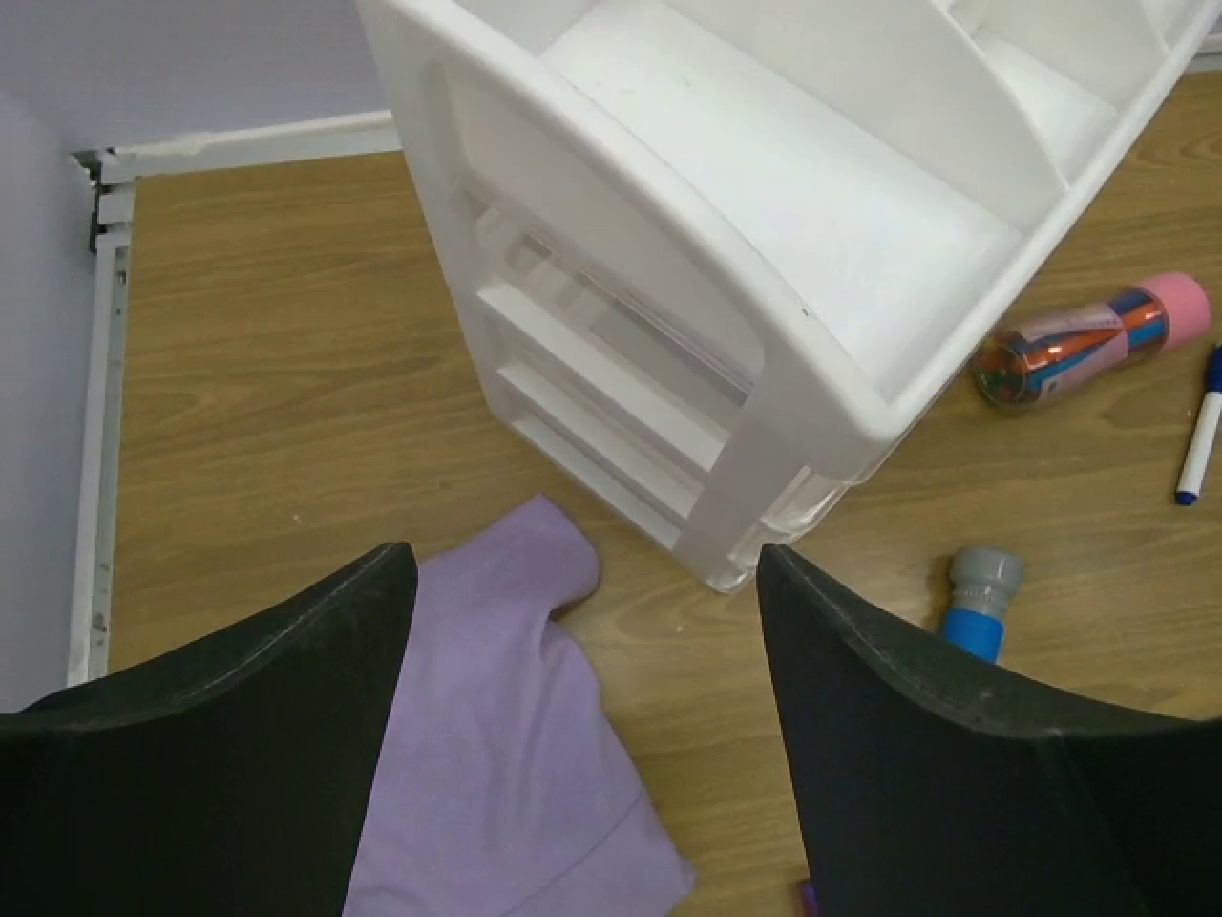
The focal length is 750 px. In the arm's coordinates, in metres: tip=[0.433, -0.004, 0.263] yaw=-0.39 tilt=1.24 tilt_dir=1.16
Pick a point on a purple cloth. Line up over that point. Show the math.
Purple cloth: at (497, 765)
Spot straight below the gripper: (587, 669)
Offset right in the picture: about -0.038 m
Offset up in the picture: about -0.041 m
Picture right, in the arm's axes = (cos(yaw), sin(yaw)) = (cos(-0.39), sin(-0.39)) = (0.925, -0.380)
Picture up, in the arm's axes = (-sin(yaw), cos(yaw)) = (0.380, 0.925)
Move = offset right * picture right + offset up * picture up = -0.038 * (0.925, -0.380) + (-0.041) * (0.380, 0.925) = (-0.051, -0.023) m
Goal = tip + move = (0.433, -0.004) + (-0.051, -0.023) = (0.382, -0.027) m
Length of the move = sqrt((-0.051)^2 + (-0.023)^2) = 0.056 m
Already lined up (within 0.02 m)? 0.056 >= 0.02, so no
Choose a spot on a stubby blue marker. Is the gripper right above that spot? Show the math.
Stubby blue marker: at (978, 602)
Spot straight below the gripper: (587, 669)
Offset right in the picture: about 0.192 m
Offset up in the picture: about 0.030 m
Picture right, in the arm's axes = (cos(yaw), sin(yaw)) = (cos(-0.39), sin(-0.39)) = (0.925, -0.380)
Picture up, in the arm's axes = (-sin(yaw), cos(yaw)) = (0.380, 0.925)
Move = offset right * picture right + offset up * picture up = 0.192 * (0.925, -0.380) + 0.030 * (0.380, 0.925) = (0.189, -0.045) m
Goal = tip + move = (0.433, -0.004) + (0.189, -0.045) = (0.622, -0.049) m
Length of the move = sqrt(0.189^2 + (-0.045)^2) = 0.194 m
Lined up (within 0.02 m)? 0.194 >= 0.02, so no
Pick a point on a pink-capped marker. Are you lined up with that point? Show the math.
Pink-capped marker: at (1087, 344)
Spot straight below the gripper: (587, 669)
Offset right in the picture: about 0.264 m
Offset up in the picture: about 0.163 m
Picture right, in the arm's axes = (cos(yaw), sin(yaw)) = (cos(-0.39), sin(-0.39)) = (0.925, -0.380)
Picture up, in the arm's axes = (-sin(yaw), cos(yaw)) = (0.380, 0.925)
Move = offset right * picture right + offset up * picture up = 0.264 * (0.925, -0.380) + 0.163 * (0.380, 0.925) = (0.306, 0.050) m
Goal = tip + move = (0.433, -0.004) + (0.306, 0.050) = (0.739, 0.046) m
Length of the move = sqrt(0.306^2 + 0.050^2) = 0.310 m
Lined up (within 0.02 m)? 0.310 >= 0.02, so no
